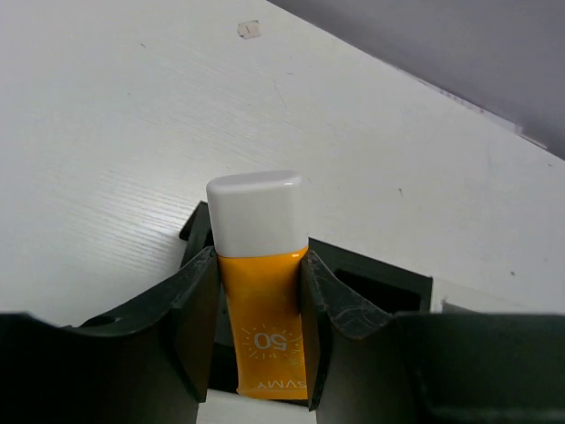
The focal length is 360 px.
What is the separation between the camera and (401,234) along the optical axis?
43.8cm

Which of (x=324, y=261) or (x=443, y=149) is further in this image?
(x=443, y=149)

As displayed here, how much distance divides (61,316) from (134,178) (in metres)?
0.136

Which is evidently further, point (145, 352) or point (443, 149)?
point (443, 149)

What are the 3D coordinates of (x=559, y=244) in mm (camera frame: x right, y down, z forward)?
(416, 49, 542)

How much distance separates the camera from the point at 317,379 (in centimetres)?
9.2

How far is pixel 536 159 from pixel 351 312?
622 mm

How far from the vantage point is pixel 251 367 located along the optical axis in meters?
0.146

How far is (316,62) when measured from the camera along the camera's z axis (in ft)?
1.452

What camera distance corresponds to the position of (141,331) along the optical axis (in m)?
0.065

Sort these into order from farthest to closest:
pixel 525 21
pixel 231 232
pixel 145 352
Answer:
pixel 525 21 > pixel 231 232 > pixel 145 352

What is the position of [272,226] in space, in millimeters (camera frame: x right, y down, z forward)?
(-4, 5, 131)

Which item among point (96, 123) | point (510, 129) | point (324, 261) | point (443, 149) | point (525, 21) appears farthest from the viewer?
point (510, 129)

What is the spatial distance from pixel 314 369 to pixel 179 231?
0.270 metres

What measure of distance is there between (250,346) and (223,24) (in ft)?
1.244

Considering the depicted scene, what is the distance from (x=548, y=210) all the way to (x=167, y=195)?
555mm

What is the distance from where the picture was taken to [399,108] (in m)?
0.477

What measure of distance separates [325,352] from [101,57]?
1.237 ft

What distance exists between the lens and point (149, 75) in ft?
1.189

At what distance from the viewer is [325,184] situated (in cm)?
41.3

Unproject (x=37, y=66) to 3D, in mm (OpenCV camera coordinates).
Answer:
(-227, -136, 325)

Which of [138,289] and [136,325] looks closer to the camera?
[136,325]

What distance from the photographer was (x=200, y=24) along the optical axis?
39.5 centimetres
